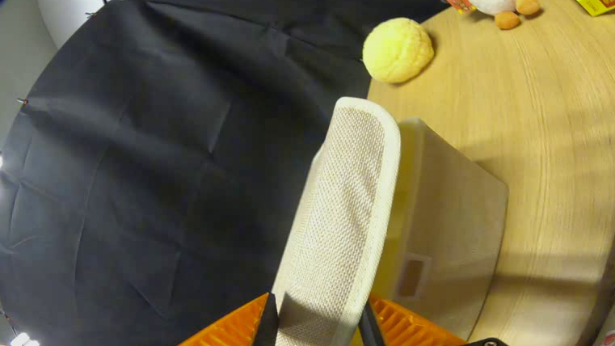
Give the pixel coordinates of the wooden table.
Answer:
(554, 95)

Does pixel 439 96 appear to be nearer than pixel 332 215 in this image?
No

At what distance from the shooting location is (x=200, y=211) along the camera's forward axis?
82.2 centimetres

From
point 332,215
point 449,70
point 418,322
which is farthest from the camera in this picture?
point 449,70

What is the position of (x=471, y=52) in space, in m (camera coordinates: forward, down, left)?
(0.360, -0.253, -0.289)

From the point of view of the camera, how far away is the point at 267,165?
0.905 m

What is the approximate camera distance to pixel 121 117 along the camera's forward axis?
2.477 ft

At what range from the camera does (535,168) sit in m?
0.222

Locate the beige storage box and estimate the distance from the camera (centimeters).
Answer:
[457,234], 18.5 centimeters

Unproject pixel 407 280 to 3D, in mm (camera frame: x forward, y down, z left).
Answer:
(154, 82, -67)

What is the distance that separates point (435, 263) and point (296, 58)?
92.5 cm

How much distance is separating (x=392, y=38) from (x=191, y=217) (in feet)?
2.653

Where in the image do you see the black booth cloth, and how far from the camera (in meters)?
[150, 152], 0.786 meters

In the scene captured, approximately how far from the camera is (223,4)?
0.766 meters

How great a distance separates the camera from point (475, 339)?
0.646ft

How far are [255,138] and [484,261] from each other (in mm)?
813

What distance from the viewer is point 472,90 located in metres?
0.345

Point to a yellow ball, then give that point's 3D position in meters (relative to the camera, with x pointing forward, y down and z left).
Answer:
(398, 51), at (0.433, -0.266, -0.168)

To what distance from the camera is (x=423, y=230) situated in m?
0.163

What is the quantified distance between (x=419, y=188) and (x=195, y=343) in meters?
0.162

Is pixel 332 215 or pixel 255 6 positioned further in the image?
pixel 255 6
